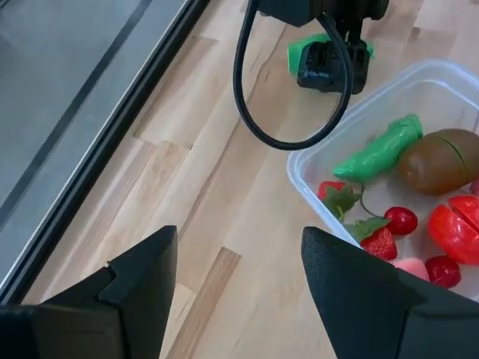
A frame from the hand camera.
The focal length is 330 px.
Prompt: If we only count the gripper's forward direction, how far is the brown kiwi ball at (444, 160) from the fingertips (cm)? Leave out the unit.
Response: 15.8

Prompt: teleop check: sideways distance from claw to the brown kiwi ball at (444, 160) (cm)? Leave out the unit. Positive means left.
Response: -18.1

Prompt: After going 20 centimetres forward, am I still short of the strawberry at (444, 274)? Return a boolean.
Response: False

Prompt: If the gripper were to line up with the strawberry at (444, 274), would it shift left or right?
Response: right

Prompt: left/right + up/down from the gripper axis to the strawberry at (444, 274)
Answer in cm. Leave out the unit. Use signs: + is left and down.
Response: (-17.5, 9.9)

